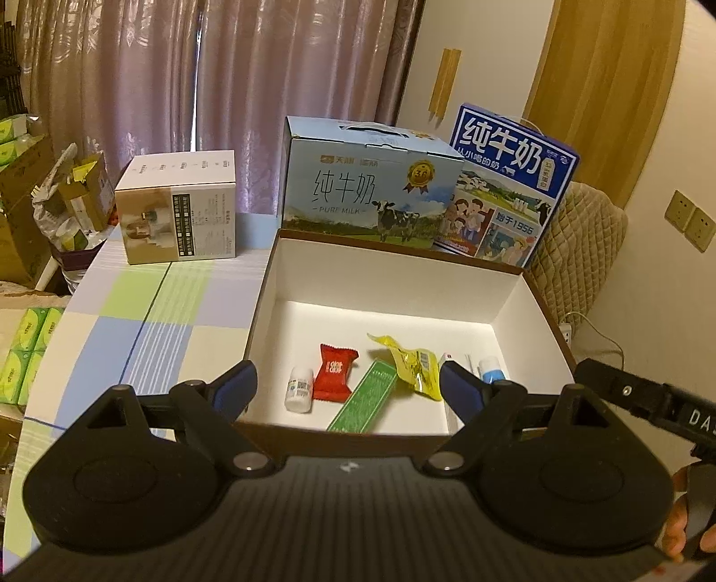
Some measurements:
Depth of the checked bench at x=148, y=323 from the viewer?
about 0.378 meters

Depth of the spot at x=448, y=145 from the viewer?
about 0.513 meters

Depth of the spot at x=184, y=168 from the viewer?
about 0.432 meters

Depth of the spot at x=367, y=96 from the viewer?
about 1.179 meters

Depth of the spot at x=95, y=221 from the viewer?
about 0.770 meters

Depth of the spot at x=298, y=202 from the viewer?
about 0.470 meters

